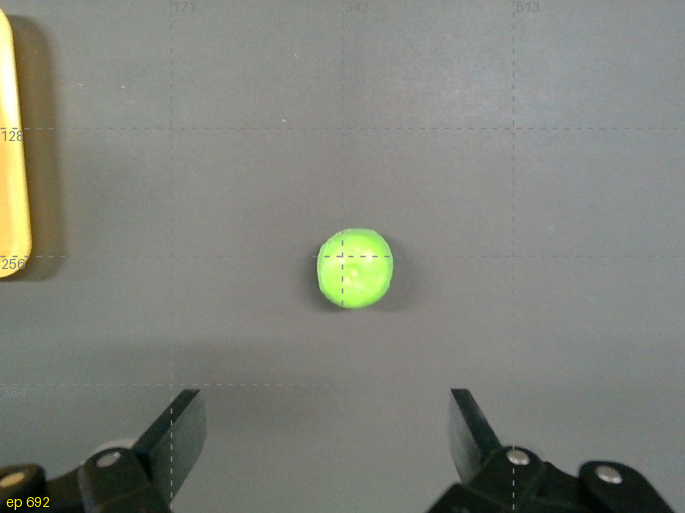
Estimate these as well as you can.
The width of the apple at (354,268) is 7.0 cm.
